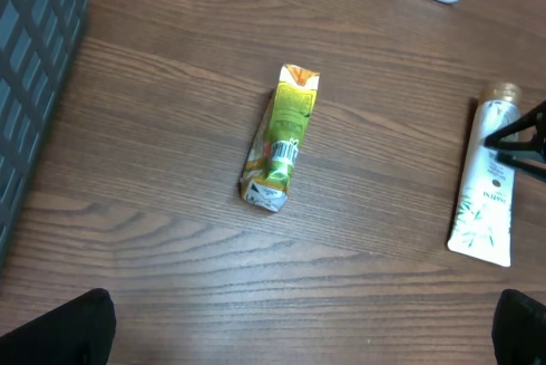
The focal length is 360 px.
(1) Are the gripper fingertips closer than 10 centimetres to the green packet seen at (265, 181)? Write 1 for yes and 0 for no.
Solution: 0
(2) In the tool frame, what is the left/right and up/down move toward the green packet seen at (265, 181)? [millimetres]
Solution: left: 27 millimetres, down: 64 millimetres
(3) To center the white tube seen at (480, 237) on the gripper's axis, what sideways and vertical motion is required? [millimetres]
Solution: right: 198 millimetres, down: 153 millimetres
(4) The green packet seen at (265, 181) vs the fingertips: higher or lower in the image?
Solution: higher
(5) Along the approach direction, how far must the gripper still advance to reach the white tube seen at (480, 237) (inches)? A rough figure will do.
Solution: 10 inches
